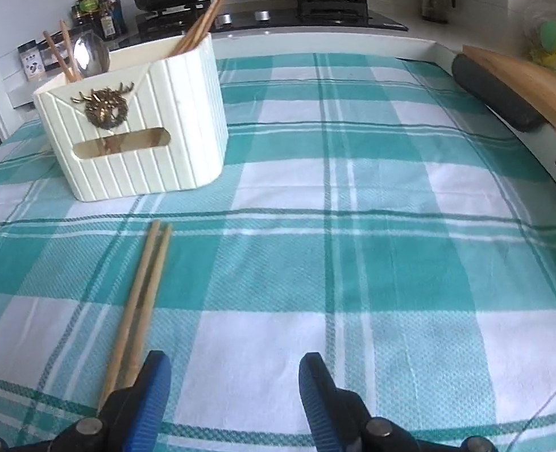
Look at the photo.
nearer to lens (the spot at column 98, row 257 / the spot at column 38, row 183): the spot at column 98, row 257
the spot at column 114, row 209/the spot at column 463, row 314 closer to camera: the spot at column 463, row 314
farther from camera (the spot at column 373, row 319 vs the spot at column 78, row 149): the spot at column 78, row 149
